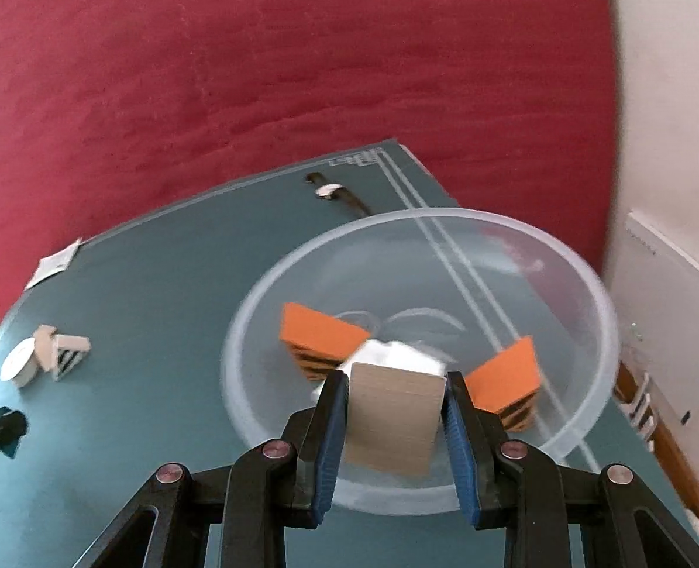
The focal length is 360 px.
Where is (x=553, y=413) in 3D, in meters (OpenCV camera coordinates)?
(0.102, 0.066, 0.155)

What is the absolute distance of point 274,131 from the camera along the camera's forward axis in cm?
55.7

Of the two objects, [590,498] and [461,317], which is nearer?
[590,498]

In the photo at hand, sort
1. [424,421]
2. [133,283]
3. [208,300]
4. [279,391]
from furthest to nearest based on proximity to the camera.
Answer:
1. [133,283]
2. [208,300]
3. [279,391]
4. [424,421]

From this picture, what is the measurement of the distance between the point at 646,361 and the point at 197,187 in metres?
1.044

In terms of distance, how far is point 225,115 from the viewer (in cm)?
53.4

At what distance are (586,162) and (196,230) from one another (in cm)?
74.0

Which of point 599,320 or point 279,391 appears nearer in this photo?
point 599,320

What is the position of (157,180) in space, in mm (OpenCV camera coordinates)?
(-353, -185, 574)

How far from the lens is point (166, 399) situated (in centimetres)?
22.8

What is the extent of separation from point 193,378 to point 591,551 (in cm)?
25.2

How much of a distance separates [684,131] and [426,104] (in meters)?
0.498

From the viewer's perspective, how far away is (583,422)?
4.73 inches

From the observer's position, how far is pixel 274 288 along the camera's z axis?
0.250 metres

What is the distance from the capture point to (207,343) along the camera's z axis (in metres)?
0.267

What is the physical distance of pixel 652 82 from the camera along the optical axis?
43.3cm

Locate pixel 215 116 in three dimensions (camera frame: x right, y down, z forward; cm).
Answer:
(-23.2, -27.7, 53.3)

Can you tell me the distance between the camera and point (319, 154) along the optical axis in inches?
22.98

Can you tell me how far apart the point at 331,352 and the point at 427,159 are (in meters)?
0.495

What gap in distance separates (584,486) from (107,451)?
27.8cm

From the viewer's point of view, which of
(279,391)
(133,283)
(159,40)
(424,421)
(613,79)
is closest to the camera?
(424,421)

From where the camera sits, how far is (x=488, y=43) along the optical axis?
484mm

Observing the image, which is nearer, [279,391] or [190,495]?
[190,495]
